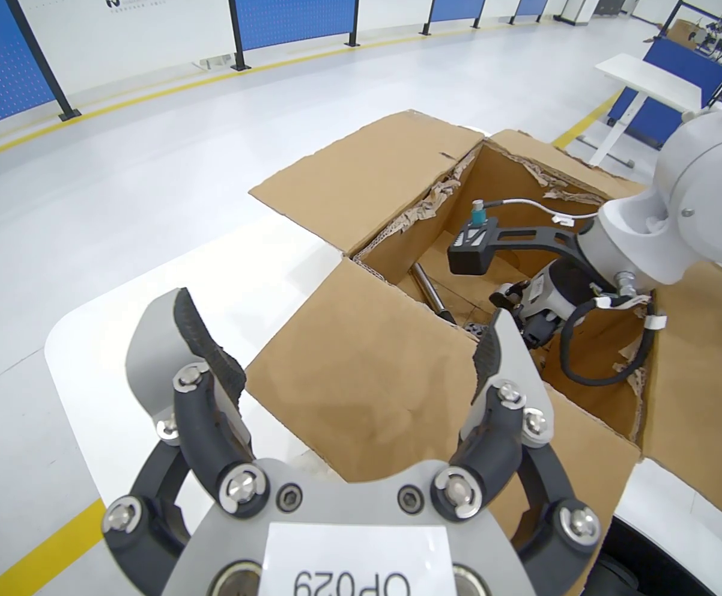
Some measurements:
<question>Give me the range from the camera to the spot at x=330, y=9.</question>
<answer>I'd estimate 270.3 cm.</answer>
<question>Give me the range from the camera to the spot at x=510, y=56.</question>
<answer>I'd estimate 341.7 cm.</answer>
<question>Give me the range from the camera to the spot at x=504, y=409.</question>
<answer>I'd estimate 7.7 cm.</answer>
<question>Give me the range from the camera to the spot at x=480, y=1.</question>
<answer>I'd estimate 374.7 cm.</answer>
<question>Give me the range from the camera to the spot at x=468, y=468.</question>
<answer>I'd estimate 6.7 cm.</answer>
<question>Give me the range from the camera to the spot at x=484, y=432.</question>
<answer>I'd estimate 7.4 cm.</answer>
